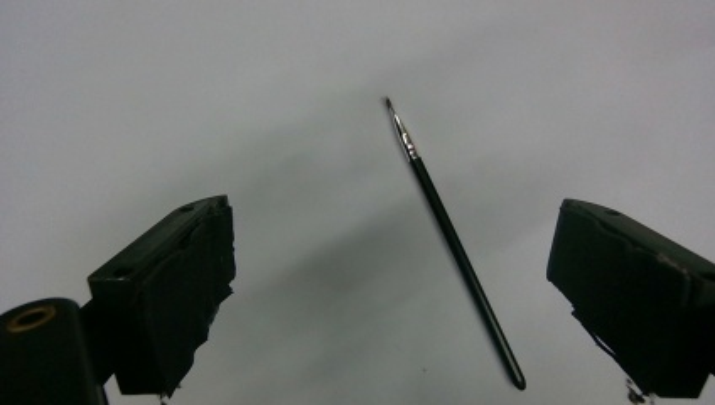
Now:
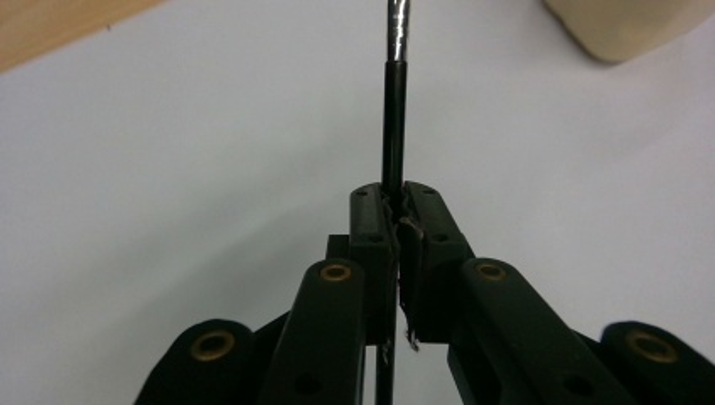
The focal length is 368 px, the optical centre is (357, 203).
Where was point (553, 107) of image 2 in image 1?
out of view
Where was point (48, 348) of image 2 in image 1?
[88, 212]
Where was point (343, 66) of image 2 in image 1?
out of view
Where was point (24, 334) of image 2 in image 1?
[67, 199]
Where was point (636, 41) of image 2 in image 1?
out of view
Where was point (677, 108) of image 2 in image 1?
out of view
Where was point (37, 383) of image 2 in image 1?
[81, 241]
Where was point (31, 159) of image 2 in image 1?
[63, 36]
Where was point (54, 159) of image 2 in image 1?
[85, 36]
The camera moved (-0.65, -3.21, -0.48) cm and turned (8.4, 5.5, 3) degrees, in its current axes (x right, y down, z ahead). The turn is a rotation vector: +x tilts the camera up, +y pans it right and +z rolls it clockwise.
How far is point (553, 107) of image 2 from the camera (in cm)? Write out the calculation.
Same point in image 1: out of view, so can't triangulate
Depth by eye: about 22.4 cm
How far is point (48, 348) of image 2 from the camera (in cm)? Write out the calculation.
Same point in image 1: (88, 212)
Lens distortion: small
Without the rotation = (88, 212) rotated by (-8.4, -5.5, -3) degrees = (26, 286)
Parallax in y = 286 - 348 = -62 px
Pixels from centre = 286 - 203 = 83 px
Depth = (focal length * move down - pixels from centre * move ahead) / parallax = (368 * (-3.21) - 83 * (-0.48)) / (-62) = (-1181.28 - (-39.84)) / (-62) = -1141.44 / (-62) = 18.4 cm
